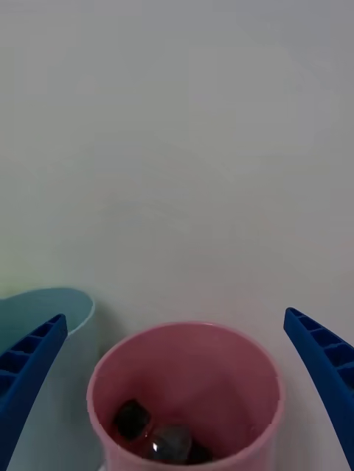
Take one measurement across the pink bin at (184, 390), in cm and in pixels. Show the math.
Actual size ≈ 15.6 cm
Edge pixels: (87, 396), (284, 396)
Apparent size = 284 - 87 = 197 px
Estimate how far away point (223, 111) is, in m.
0.282
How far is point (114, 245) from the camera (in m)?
0.391
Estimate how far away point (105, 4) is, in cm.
30.7
